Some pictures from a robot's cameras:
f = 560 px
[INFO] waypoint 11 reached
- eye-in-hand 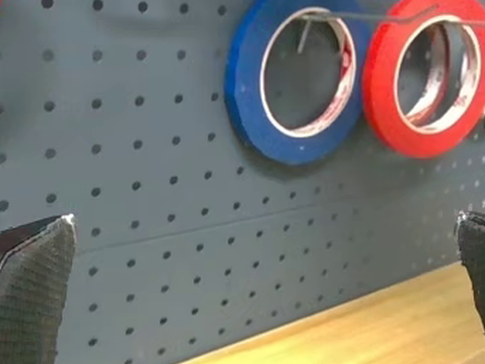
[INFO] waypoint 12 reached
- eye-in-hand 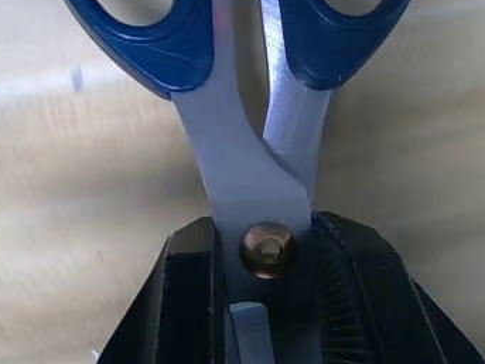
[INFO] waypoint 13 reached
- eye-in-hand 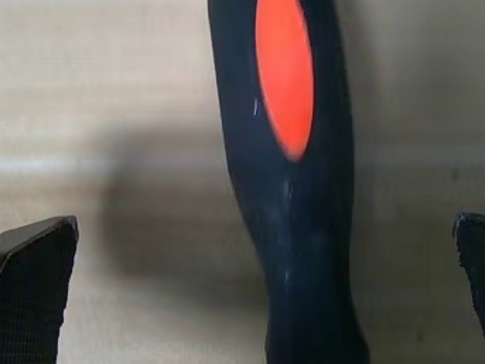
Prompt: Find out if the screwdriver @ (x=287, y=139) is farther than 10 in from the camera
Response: No.

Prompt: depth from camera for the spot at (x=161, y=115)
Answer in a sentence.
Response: Along the camera's viewing axis, the spot at (x=161, y=115) is 4.7 in out.

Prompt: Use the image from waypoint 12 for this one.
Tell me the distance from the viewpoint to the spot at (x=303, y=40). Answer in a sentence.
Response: The camera is separated from the spot at (x=303, y=40) by 3.6 in.

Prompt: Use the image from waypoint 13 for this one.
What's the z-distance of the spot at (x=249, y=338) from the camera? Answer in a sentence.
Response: The distance from the camera to the spot at (x=249, y=338) is 4.4 in.

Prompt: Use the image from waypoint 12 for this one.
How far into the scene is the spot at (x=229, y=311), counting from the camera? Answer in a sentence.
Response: The spot at (x=229, y=311) is at a depth of 3.7 in.

